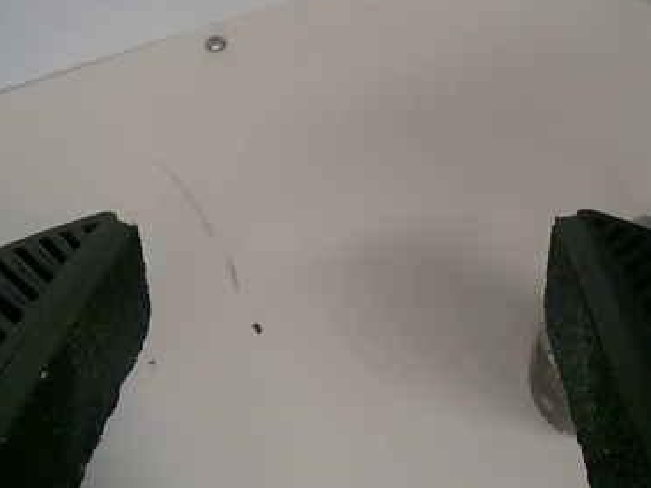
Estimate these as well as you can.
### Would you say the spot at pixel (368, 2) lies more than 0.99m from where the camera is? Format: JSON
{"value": false}

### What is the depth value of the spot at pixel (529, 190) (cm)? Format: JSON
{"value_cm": 41.3}

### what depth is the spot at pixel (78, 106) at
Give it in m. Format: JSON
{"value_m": 0.464}

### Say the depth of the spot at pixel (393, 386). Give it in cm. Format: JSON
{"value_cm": 37.2}

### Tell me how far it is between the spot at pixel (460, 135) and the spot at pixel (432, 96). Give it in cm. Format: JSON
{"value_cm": 3.5}

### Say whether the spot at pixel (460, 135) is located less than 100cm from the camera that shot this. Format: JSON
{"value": true}

